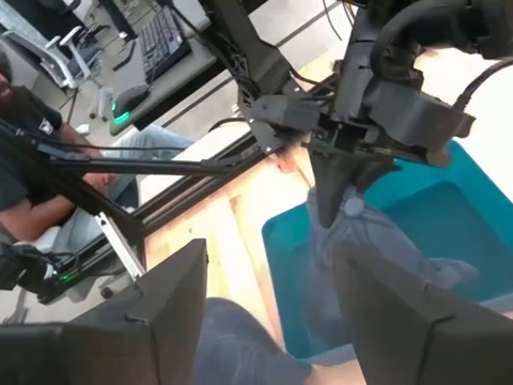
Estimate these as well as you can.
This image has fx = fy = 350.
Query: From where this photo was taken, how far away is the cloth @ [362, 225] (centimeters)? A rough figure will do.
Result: 29cm
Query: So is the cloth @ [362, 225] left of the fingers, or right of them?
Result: right
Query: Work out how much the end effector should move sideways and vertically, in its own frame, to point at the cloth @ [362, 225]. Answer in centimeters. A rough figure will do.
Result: 9cm right and 7cm down
